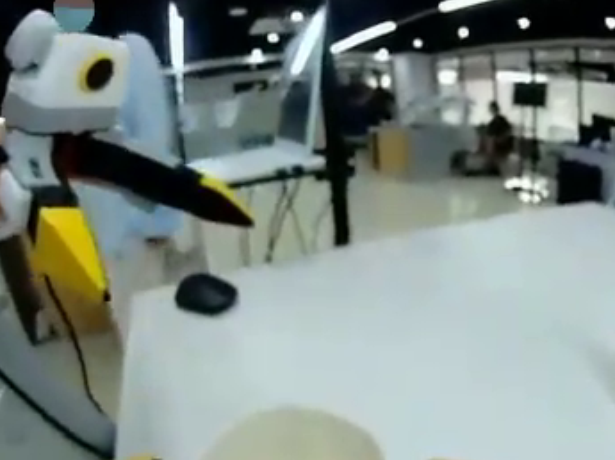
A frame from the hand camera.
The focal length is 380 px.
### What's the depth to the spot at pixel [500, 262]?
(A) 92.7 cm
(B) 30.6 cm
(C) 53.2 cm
C

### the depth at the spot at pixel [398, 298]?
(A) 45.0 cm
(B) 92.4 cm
A

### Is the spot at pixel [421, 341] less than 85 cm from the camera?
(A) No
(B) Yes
B

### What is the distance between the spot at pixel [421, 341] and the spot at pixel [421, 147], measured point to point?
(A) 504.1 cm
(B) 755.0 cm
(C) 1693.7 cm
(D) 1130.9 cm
A

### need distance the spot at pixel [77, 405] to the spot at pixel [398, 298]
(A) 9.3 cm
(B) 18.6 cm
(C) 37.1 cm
C

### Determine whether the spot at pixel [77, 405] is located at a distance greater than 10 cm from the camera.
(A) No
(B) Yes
B

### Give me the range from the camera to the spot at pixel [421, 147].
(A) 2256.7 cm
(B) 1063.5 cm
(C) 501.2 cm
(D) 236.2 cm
C

